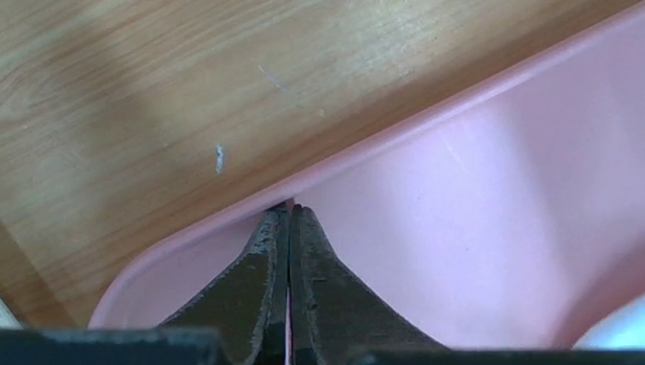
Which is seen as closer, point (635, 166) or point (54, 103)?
point (54, 103)

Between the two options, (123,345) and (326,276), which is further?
(326,276)

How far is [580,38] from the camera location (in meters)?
0.16

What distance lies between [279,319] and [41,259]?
0.09 meters

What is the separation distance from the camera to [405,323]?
0.278 ft

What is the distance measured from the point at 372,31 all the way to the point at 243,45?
0.102 ft

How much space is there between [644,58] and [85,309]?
15.8 centimetres

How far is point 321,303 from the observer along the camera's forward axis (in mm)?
90

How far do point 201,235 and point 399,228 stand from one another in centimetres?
5.1

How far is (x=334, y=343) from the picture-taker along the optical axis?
0.07m

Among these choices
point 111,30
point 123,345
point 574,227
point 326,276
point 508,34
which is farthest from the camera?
point 574,227

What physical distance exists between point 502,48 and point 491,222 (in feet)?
0.15

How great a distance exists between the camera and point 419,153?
0.16 meters

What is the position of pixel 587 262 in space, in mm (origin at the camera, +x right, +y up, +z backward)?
(76, -23, -179)

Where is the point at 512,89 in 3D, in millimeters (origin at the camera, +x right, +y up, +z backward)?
(49, 24, -158)

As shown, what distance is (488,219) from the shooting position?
0.17m

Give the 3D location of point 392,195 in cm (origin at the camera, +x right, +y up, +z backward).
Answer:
(1.8, -0.3, -15.9)

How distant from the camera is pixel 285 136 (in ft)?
0.49

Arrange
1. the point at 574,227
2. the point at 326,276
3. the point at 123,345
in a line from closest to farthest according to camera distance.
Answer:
the point at 123,345, the point at 326,276, the point at 574,227

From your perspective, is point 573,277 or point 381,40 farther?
point 573,277

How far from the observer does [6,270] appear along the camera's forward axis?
144 millimetres

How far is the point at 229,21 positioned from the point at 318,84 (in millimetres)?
26

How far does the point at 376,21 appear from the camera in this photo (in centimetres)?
14.5
